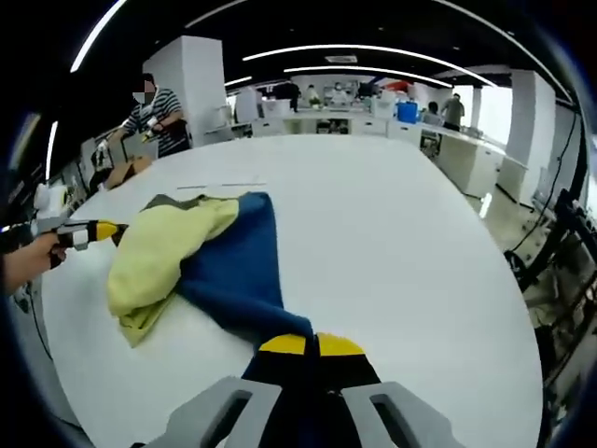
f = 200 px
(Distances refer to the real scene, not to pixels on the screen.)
- measured distance the spot at (447, 274) to the spot at (215, 246): 28.3 cm
- the spot at (215, 246) depth estimate: 22.5 cm
- camera-nearest of the spot at (185, 168) and the spot at (332, 163): the spot at (332, 163)
- distance from camera to the spot at (354, 145): 61.7 cm
